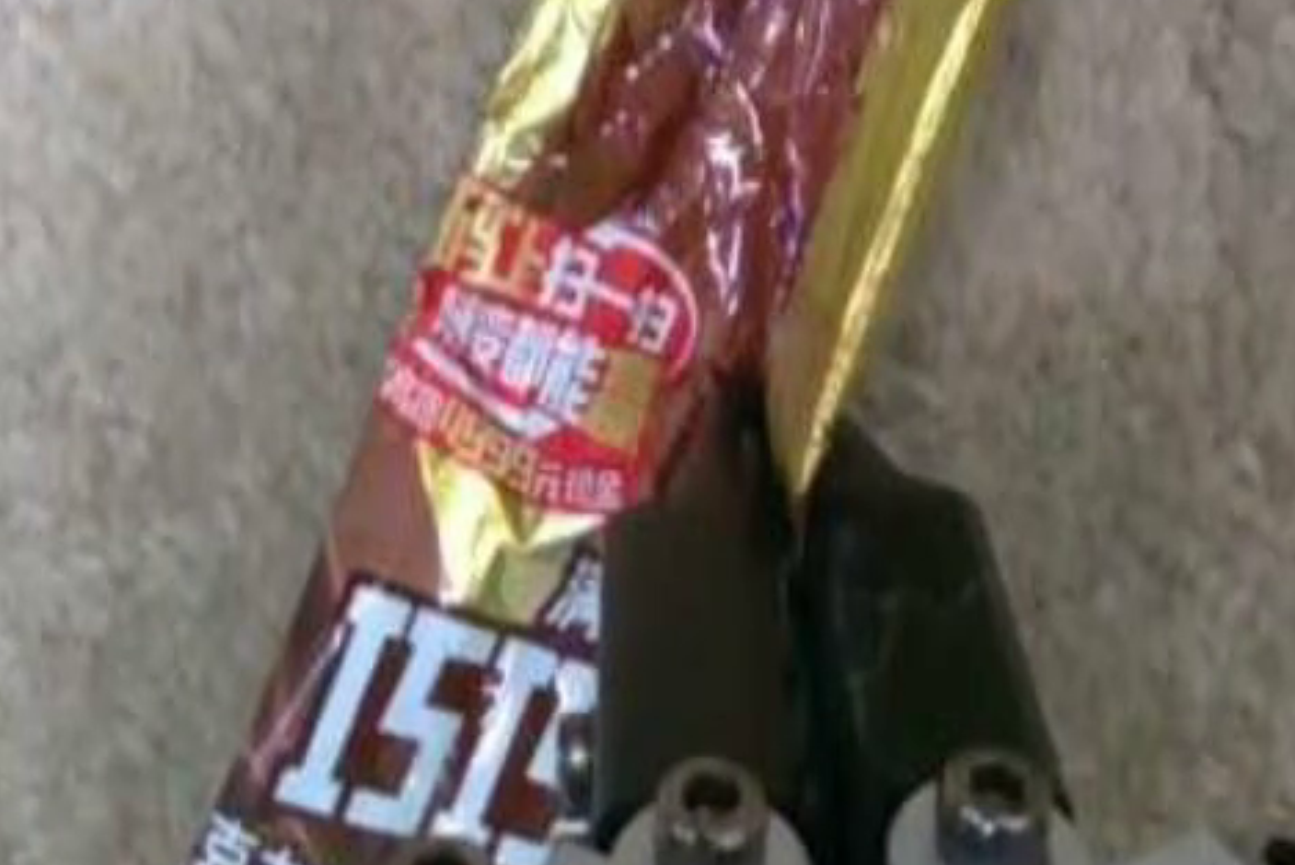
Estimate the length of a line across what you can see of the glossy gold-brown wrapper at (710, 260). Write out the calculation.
Actual span ~ 3.7 cm
Edges: (467, 171), (874, 321)
Span in pixels = sqrt((874 - 467)**2 + (321 - 171)**2) = 434 px
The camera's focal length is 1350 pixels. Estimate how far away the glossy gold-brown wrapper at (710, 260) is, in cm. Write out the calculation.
Distance = focal length * actual span / span in pixels = 1350 * 3.7 / 434 = 11.5 cm
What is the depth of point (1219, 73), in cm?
11.1
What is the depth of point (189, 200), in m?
0.125
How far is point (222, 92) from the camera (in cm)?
12.5
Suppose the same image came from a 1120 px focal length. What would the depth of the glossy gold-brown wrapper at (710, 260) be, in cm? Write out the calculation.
Distance = focal length * actual span / span in pixels = 1120 * 3.7 / 434 = 9.5 cm
